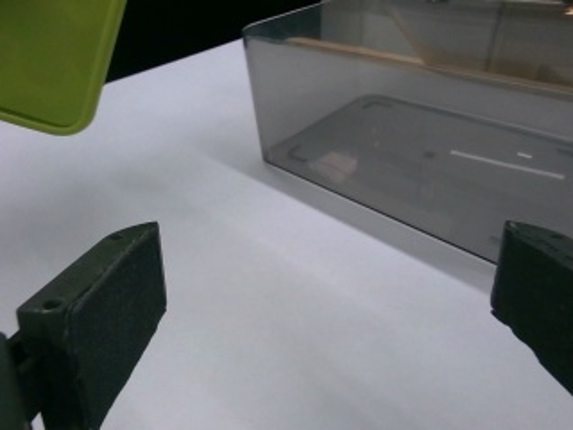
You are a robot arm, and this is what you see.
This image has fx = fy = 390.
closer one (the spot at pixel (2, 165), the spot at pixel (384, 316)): the spot at pixel (384, 316)
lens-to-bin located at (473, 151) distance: 0.181 m
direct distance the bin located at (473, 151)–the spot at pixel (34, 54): 0.210 m
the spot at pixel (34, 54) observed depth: 0.182 m
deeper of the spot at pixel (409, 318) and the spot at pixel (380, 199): the spot at pixel (380, 199)
